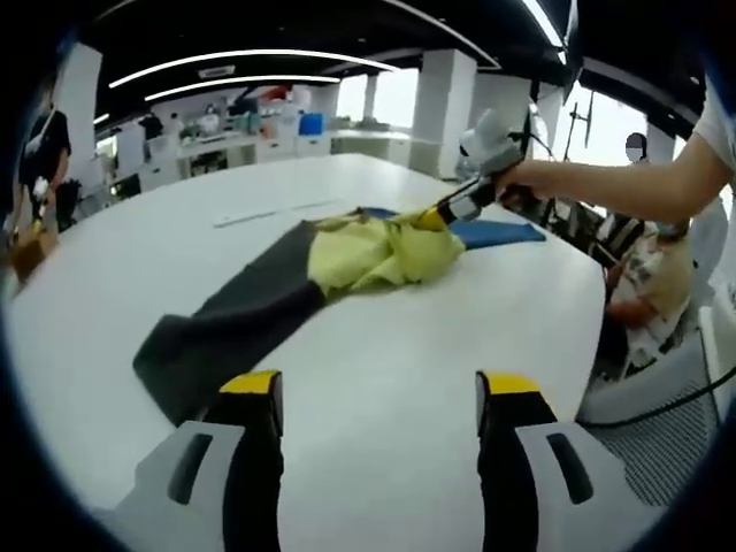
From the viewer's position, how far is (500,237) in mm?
463

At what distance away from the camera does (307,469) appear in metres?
0.12

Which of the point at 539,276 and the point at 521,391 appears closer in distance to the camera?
the point at 521,391

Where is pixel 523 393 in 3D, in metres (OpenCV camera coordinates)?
(0.057, 0.049, 0.075)

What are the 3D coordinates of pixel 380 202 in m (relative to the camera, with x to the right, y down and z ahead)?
(0.005, -0.156, 0.548)

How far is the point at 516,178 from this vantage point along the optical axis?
0.857ft

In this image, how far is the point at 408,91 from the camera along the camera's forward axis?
13.844ft

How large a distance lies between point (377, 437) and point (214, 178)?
0.91 metres

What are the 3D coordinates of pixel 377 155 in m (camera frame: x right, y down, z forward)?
(-0.003, -1.496, 2.937)

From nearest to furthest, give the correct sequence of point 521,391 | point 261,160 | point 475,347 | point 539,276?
1. point 521,391
2. point 475,347
3. point 539,276
4. point 261,160

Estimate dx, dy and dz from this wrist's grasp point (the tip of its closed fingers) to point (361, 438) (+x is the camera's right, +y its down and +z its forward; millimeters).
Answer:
(-9, 73, 24)

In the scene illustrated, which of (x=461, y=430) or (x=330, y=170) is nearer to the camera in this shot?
(x=461, y=430)

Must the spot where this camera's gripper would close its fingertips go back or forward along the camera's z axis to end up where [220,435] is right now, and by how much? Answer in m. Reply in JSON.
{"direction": "back", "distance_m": 0.072}

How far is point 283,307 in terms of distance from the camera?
0.23 m

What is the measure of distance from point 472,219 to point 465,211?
0.92 inches

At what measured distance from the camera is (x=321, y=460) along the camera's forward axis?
12.9 centimetres

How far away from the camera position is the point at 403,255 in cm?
31.0

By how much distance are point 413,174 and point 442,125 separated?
141.30 inches

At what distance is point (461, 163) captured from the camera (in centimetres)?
313.0

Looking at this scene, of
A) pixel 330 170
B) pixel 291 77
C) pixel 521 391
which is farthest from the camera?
pixel 291 77

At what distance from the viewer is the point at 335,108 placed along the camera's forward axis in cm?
552.9

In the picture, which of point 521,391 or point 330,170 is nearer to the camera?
point 521,391

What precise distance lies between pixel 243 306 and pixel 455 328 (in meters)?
0.23

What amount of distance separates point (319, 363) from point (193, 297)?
18.7cm

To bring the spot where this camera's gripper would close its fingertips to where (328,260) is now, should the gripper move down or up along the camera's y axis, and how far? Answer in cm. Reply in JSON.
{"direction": "up", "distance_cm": 6.4}

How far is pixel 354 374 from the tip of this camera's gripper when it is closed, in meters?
0.08

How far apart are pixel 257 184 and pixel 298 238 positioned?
38.3 cm
